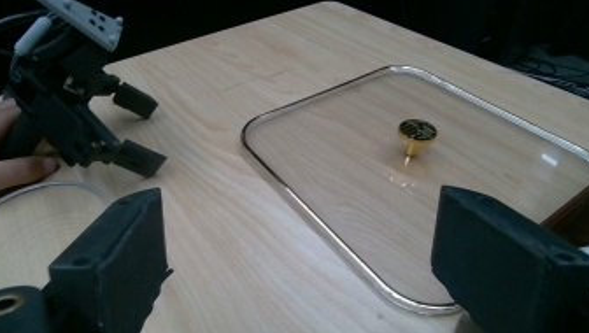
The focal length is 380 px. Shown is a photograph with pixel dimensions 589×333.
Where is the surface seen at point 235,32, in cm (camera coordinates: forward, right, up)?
(56.7, -8.8, 19.8)

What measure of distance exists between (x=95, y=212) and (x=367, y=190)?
0.730 ft

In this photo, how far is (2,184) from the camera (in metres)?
0.29

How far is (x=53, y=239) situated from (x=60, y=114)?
3.71 inches

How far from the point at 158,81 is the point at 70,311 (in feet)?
1.43

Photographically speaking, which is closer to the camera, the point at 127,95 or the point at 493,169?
the point at 493,169

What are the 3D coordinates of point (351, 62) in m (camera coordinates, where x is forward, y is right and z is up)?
(0.495, 0.071, 0.132)

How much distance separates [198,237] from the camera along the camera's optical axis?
0.28 meters

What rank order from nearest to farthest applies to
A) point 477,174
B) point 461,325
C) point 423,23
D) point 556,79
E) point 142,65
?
1. point 461,325
2. point 477,174
3. point 142,65
4. point 423,23
5. point 556,79

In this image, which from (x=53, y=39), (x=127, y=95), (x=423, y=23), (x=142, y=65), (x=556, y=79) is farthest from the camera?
(x=556, y=79)

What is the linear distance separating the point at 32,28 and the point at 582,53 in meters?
2.34

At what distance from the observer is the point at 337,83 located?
0.46m

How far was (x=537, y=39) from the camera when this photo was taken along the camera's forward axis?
191.5 cm

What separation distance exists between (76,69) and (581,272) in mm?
314

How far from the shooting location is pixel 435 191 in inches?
12.66

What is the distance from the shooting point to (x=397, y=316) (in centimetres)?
23.7

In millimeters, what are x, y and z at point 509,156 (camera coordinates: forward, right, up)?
(358, 193, 8)

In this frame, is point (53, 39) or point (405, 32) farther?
point (405, 32)

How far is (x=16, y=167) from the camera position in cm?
30.0

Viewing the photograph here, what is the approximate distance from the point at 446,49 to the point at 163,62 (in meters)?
0.37

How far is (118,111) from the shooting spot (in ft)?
1.34

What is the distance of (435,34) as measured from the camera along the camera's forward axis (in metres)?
1.61
